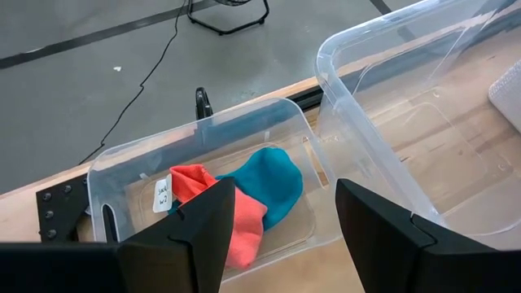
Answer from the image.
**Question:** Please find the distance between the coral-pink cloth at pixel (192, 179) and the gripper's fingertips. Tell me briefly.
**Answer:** Looks like 190 millimeters.

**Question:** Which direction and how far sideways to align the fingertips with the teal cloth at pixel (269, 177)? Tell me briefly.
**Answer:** 3 millimeters to the left, more or less.

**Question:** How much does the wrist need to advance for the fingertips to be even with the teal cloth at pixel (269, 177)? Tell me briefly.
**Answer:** 168 millimeters or so.

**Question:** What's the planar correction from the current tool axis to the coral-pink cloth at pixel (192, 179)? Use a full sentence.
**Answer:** It's 85 millimeters to the left and 70 millimeters down in the gripper's frame.

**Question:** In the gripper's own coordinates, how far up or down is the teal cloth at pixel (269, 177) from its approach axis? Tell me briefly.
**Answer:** Move 75 millimeters down.

